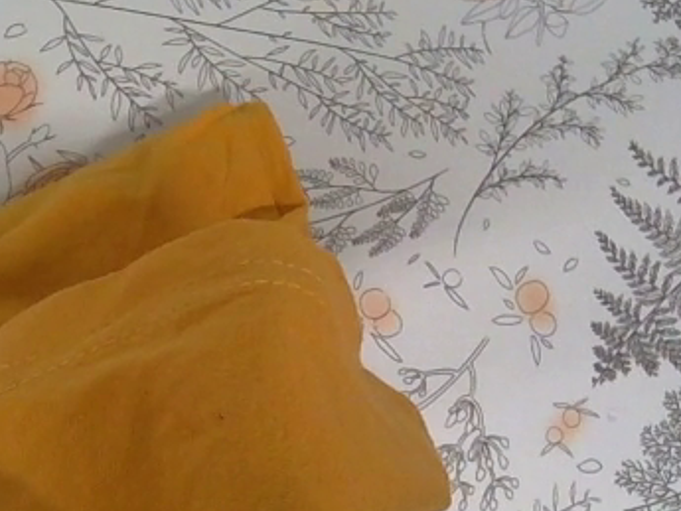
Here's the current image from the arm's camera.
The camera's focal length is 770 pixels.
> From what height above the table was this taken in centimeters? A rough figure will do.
24 cm
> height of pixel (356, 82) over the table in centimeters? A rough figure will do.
0 cm
